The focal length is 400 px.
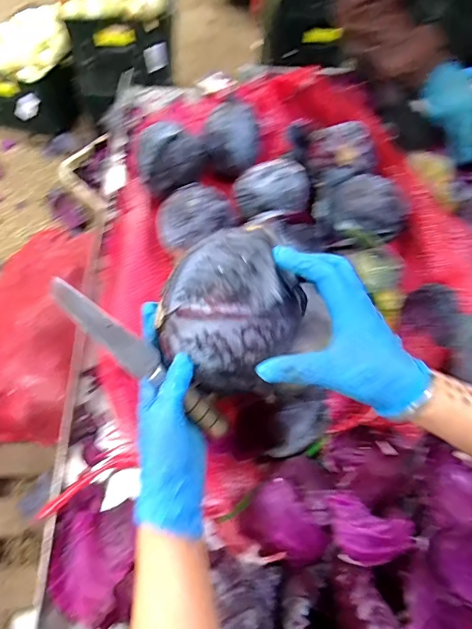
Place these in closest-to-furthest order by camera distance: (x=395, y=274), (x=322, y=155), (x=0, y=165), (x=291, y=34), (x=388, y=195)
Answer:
(x=395, y=274) < (x=388, y=195) < (x=322, y=155) < (x=291, y=34) < (x=0, y=165)

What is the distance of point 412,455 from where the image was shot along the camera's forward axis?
1.491 feet

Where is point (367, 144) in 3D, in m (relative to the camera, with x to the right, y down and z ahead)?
(0.213, -0.276, 0.649)

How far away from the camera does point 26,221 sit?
169.1 cm

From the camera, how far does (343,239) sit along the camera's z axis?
560mm

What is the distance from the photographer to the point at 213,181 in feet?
2.40

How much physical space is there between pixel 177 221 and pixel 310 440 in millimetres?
355

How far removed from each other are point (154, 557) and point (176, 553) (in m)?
0.02

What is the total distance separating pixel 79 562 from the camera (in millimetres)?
436

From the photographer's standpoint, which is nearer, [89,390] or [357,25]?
[89,390]

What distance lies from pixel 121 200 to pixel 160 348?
425 mm

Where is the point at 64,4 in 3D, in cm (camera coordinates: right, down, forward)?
(-60.3, -108.8, 138.7)

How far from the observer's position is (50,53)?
167.9 cm

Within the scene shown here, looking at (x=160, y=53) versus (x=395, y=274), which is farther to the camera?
(x=160, y=53)

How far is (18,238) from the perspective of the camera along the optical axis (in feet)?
5.49

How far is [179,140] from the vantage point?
2.047 feet

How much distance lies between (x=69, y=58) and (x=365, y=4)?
1.48 m

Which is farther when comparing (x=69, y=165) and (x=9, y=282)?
(x=69, y=165)

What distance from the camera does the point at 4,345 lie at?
1.12 metres

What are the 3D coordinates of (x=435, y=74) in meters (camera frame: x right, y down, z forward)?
(0.351, -0.423, 0.704)

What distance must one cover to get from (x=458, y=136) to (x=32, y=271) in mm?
1154

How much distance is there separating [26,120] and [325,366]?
2.02 metres

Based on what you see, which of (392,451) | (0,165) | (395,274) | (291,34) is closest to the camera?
(392,451)
